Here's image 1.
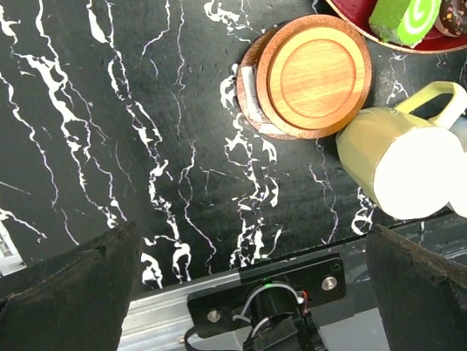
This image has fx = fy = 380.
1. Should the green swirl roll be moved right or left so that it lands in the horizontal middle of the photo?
Left.
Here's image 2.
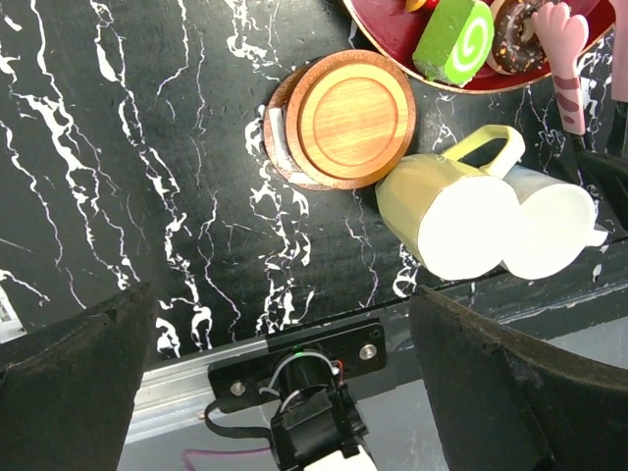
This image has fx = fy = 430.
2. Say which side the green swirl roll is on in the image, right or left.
Right.
